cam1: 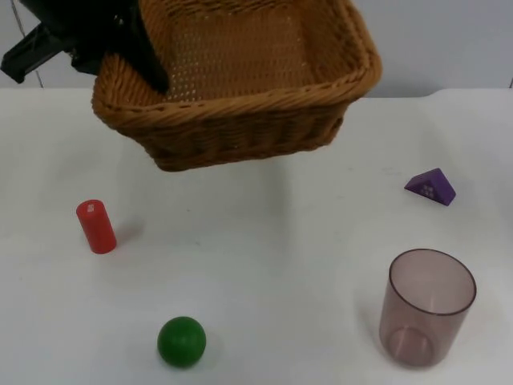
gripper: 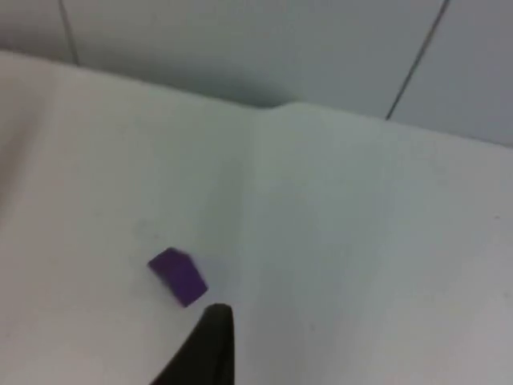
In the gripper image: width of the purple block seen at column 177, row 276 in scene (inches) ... 1.3
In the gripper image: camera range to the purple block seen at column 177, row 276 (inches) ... 17.4
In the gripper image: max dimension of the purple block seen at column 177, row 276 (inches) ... 2.3
